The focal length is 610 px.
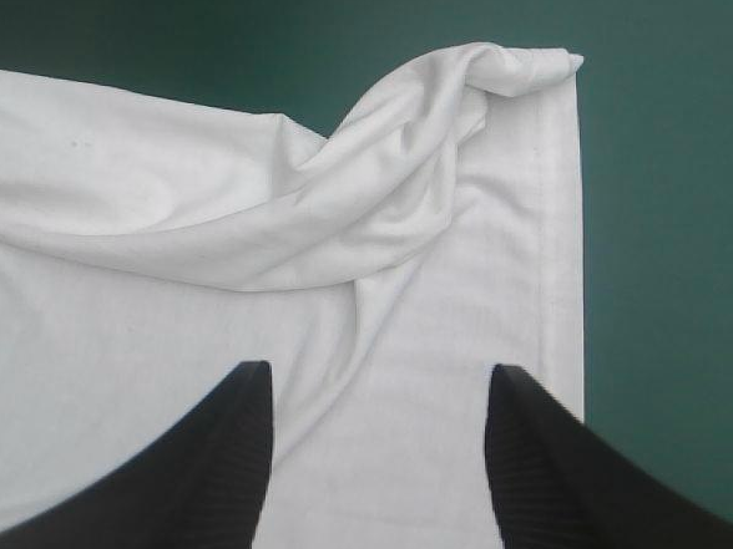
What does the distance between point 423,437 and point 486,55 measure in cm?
19.7

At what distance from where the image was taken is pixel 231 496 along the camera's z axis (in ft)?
0.31

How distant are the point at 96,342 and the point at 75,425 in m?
0.04

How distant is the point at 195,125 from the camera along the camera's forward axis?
1.149 feet

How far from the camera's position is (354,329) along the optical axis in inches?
13.18

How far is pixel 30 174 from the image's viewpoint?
36.0 centimetres

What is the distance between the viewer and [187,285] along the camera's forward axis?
34.3 cm

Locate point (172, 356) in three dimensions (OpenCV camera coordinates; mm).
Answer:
(-106, 45, 342)

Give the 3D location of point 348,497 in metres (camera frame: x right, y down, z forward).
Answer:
(-0.009, 0.117, 0.331)

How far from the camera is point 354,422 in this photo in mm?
332

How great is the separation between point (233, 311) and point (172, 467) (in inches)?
10.39

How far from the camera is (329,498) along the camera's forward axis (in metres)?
0.33

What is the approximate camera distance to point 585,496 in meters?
0.08

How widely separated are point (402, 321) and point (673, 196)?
0.16 m

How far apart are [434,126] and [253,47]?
125 mm

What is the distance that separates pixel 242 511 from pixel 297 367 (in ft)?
0.78

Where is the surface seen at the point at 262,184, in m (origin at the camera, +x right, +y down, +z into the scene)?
(-0.057, -0.050, 0.339)

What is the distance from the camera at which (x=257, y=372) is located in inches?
4.41
